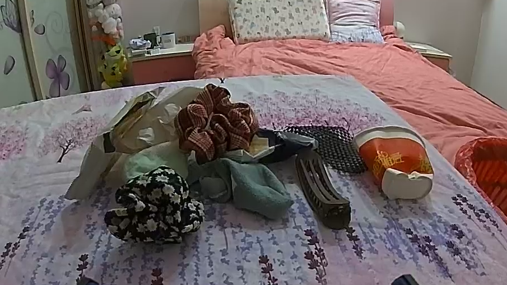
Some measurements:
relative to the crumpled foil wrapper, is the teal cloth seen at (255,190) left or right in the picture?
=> right
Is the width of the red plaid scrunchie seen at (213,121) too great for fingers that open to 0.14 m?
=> no
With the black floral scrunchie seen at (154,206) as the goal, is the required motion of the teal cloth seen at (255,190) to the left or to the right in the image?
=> left
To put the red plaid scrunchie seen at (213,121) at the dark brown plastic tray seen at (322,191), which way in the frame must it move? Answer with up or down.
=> down
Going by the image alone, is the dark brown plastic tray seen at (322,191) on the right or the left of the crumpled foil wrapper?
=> right
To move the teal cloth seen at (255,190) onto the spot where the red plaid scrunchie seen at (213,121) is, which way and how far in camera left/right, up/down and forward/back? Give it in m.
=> 0.041 m left, 0.068 m up, 0.024 m forward
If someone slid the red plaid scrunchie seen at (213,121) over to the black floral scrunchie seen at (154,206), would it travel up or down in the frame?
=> down
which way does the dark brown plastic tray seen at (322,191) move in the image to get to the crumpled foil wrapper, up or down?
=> up
